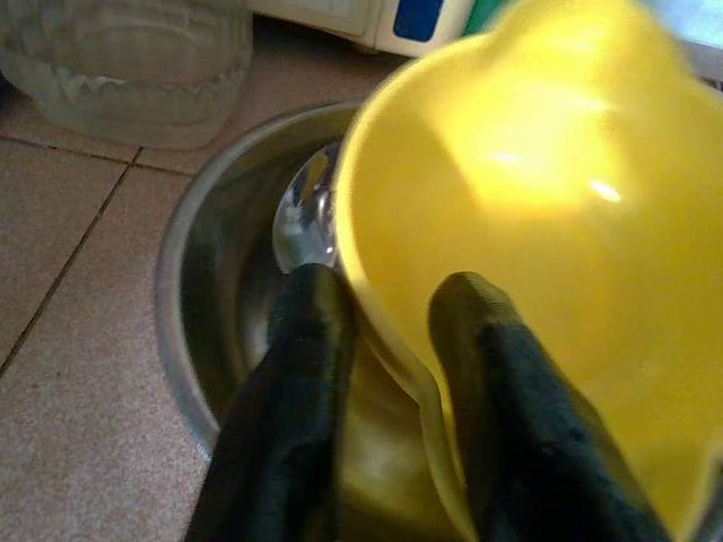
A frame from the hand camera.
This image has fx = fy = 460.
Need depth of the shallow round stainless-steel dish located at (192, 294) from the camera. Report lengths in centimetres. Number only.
14.4
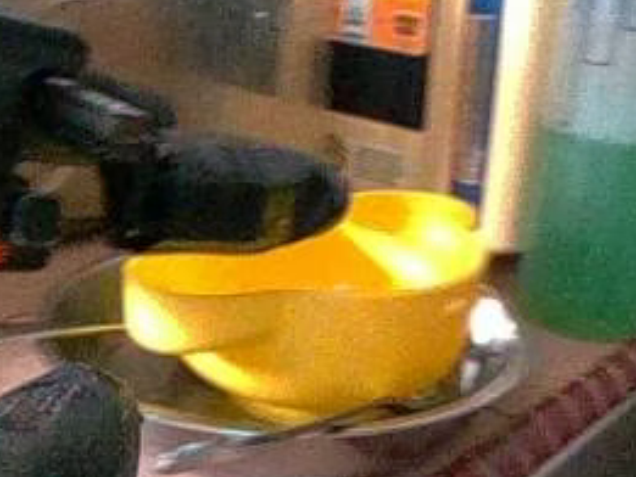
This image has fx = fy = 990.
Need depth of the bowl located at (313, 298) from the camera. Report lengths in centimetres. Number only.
27.6
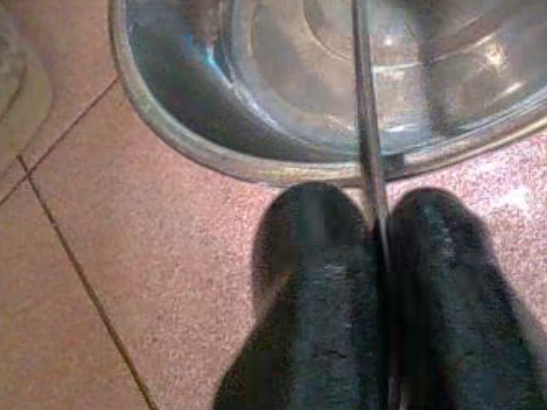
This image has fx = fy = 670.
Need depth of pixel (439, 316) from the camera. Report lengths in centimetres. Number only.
6.7
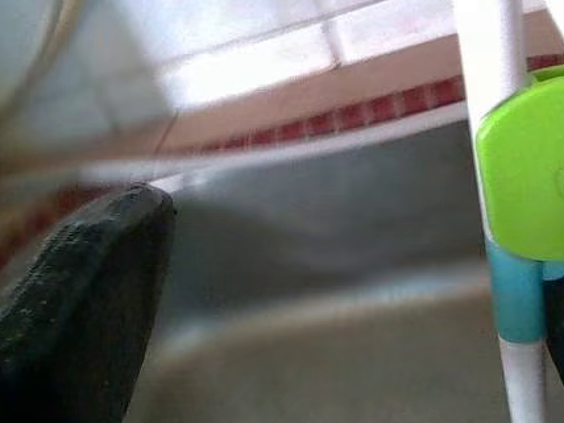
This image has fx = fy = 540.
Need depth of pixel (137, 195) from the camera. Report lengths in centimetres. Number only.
9.2
